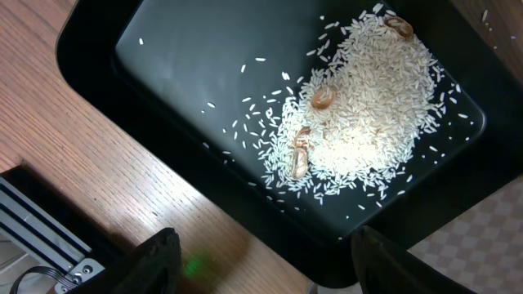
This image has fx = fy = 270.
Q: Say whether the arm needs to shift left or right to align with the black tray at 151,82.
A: Left.
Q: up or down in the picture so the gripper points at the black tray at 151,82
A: Up.
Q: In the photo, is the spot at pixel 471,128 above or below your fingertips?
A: Above.
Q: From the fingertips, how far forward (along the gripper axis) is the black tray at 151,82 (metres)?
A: ~0.136 m.
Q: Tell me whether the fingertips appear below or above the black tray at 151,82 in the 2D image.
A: Below.
